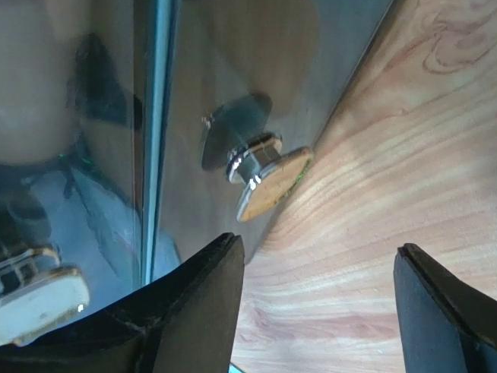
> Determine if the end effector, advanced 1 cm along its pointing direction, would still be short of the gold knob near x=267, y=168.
yep
